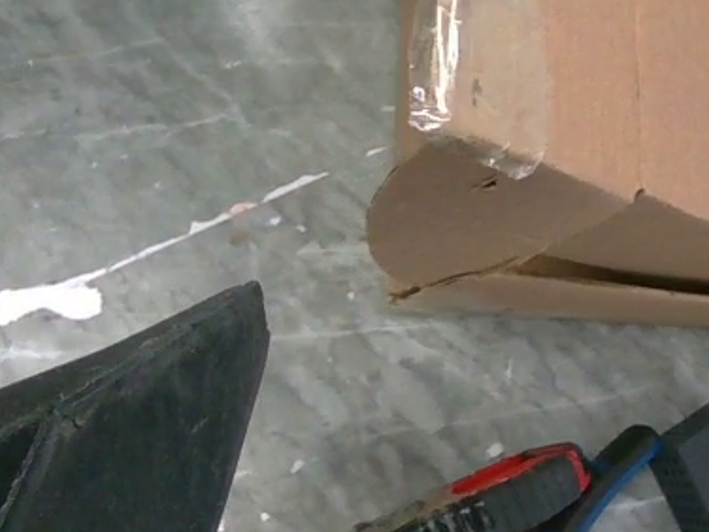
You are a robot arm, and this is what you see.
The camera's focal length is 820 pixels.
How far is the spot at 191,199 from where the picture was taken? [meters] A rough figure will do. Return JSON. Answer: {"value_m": 0.29}
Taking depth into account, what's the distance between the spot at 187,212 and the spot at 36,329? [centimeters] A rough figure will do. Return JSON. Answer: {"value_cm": 6}
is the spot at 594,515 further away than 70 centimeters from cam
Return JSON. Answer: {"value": false}
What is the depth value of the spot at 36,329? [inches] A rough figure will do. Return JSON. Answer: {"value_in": 11}
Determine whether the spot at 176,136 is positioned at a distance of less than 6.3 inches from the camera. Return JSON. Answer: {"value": false}
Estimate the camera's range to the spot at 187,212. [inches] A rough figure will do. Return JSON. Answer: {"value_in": 11}
